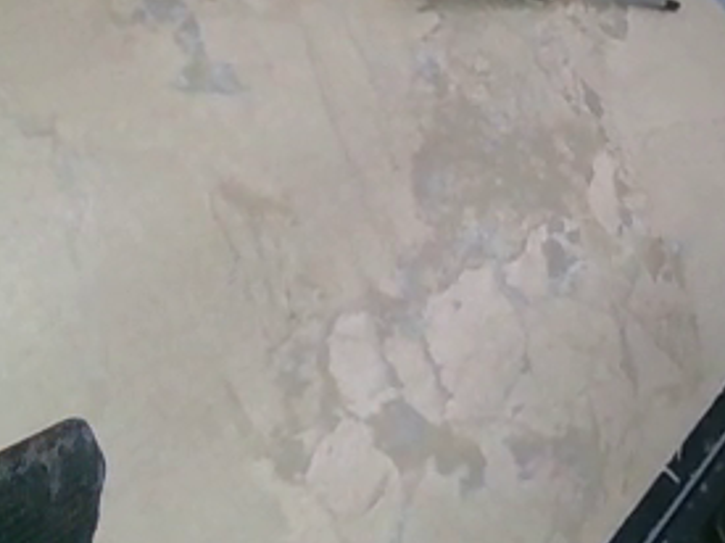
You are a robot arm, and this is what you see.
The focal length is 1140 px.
What's the camera depth reading for pixel (309, 159)?
477 mm
What's the distance to pixel (510, 481) from the camera position?
430 mm
What's the distance to pixel (383, 320) from the camera position?
448 mm
Which sits closer to the camera, pixel (138, 394) or pixel (225, 151), in this frame?
pixel (138, 394)
What depth does the camera see pixel (69, 481) at?
141 mm
what is distance of pixel (283, 417) to the camera
407 mm
Distance, pixel (383, 320) to pixel (283, 417)?
63 mm
